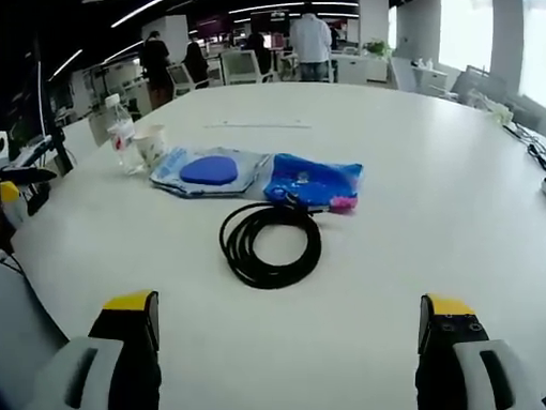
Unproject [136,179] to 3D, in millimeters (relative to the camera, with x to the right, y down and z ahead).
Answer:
(-284, -50, 406)

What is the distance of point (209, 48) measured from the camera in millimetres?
2879

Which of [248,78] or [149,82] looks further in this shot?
[149,82]

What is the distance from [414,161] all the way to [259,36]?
110.09 inches

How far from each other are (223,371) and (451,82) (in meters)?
4.123

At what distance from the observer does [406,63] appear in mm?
1083

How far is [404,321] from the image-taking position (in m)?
0.164

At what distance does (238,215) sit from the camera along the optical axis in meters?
0.298

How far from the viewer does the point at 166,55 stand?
2.585 metres

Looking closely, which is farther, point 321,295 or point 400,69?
point 400,69

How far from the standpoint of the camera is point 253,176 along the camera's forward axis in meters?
0.337

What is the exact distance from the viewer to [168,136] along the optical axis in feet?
1.875

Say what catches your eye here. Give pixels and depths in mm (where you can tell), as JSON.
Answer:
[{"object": "bottle", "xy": [123, 134], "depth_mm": 370}, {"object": "blue packet", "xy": [314, 181], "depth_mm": 323}, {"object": "cable", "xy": [268, 242]}, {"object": "cup", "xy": [156, 145], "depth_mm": 382}, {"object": "disc bag", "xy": [210, 170], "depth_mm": 370}]

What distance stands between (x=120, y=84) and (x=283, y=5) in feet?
13.729

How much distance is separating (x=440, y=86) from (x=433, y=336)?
3394 mm

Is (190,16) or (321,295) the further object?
(190,16)

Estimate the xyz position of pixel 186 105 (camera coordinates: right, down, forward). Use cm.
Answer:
(-36.9, -41.5, 84.0)

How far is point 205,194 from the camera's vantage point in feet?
1.098
